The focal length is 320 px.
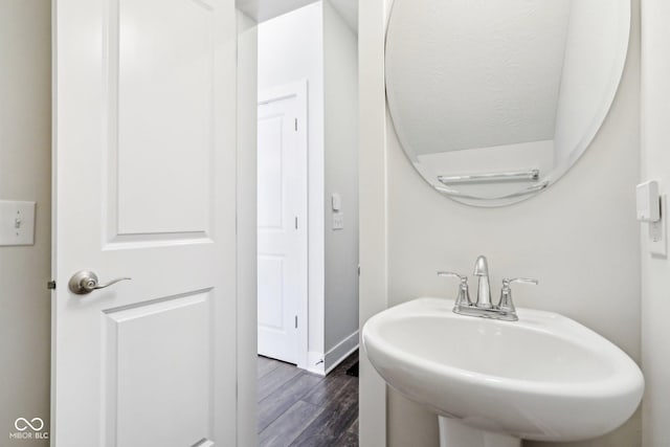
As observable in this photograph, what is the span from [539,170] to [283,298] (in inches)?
78.1

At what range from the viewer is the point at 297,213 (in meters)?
2.36

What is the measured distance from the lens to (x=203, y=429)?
1.14 m

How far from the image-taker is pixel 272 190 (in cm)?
248

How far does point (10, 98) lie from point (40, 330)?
0.61m

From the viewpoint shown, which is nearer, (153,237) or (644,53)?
(644,53)

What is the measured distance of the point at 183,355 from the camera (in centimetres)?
108

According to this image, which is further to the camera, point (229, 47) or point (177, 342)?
point (229, 47)

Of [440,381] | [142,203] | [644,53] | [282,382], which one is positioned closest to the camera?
[440,381]

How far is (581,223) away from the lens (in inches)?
32.0

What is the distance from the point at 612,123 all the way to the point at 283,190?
1.97 meters

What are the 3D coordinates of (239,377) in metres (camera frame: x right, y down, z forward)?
(-0.39, 0.63, 1.31)

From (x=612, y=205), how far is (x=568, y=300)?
259mm

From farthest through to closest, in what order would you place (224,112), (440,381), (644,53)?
1. (224,112)
2. (644,53)
3. (440,381)

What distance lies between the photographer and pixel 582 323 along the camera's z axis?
0.80 m

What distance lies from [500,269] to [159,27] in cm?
128

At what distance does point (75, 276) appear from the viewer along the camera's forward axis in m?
0.82

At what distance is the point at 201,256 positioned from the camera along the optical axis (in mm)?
1149

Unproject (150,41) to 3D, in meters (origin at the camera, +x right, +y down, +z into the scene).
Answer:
(-0.57, -0.56, 0.99)

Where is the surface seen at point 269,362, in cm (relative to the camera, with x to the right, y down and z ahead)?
(-50, 106, 243)

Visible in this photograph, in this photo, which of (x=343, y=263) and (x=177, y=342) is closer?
(x=177, y=342)

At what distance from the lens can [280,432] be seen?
159 cm

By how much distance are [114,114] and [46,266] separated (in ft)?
1.50
